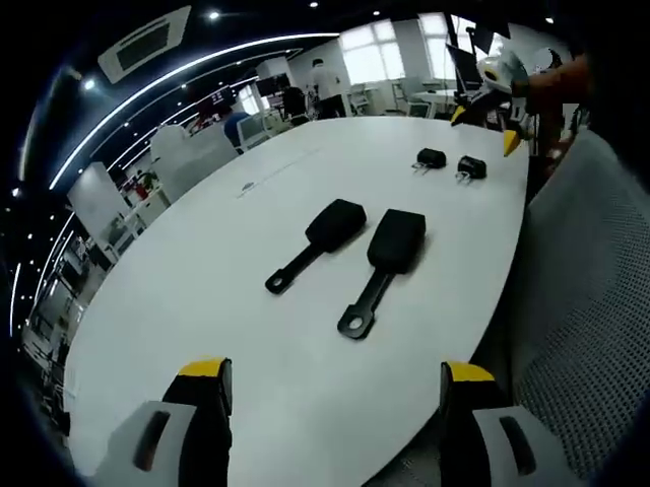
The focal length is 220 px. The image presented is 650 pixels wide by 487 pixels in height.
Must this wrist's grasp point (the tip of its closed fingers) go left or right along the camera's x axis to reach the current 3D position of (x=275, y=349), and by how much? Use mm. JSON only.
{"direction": "left", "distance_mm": 64}

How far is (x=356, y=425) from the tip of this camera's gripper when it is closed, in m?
0.08

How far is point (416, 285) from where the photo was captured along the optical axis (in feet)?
0.69

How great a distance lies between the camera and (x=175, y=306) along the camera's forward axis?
0.28 m

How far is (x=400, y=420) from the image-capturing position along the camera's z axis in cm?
12.9

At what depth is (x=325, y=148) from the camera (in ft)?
1.94

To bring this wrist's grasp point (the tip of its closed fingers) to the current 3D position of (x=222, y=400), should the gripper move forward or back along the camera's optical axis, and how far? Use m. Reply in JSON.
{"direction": "back", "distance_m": 0.049}

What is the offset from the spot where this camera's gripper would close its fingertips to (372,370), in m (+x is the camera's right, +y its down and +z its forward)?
(0.028, 0.037, 0.049)

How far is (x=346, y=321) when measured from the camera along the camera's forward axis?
0.652 ft

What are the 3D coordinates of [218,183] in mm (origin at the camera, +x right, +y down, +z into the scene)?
(-428, -275, 675)

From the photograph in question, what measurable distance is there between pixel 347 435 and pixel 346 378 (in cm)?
5.2

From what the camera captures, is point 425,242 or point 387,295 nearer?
point 387,295

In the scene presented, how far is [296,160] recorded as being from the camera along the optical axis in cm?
57.4

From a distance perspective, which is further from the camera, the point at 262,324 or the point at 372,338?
the point at 262,324

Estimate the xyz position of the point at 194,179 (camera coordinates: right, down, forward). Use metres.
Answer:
(-0.751, -0.421, 0.915)

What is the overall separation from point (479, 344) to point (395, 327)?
8.3 cm

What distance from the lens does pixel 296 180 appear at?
1.536 feet

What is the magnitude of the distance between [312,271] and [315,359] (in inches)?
4.32

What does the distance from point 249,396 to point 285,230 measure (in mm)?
244

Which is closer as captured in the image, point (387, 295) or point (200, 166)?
point (387, 295)

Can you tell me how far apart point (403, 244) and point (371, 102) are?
4.01m

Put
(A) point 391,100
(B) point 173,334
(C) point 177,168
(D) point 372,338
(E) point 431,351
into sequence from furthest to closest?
(A) point 391,100 > (C) point 177,168 > (B) point 173,334 > (D) point 372,338 > (E) point 431,351

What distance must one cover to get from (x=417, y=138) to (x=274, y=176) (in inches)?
16.10

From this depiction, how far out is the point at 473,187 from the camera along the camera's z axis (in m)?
0.30

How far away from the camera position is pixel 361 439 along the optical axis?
4.90 inches

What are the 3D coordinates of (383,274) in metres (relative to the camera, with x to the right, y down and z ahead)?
(0.050, 0.017, 0.221)

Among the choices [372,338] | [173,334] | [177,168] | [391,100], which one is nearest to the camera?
[372,338]
